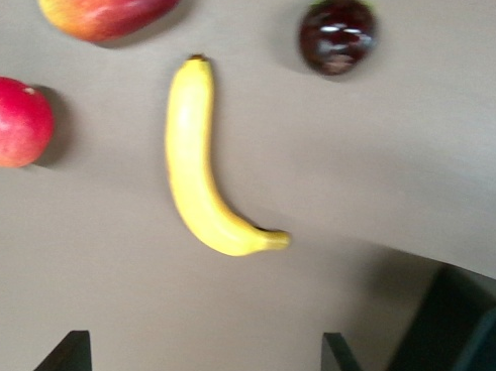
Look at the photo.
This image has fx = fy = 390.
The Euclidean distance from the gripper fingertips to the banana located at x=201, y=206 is 193 mm.
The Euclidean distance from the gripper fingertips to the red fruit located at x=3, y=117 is 270 mm.
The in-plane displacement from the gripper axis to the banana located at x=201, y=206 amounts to 16 mm left and 45 mm up.
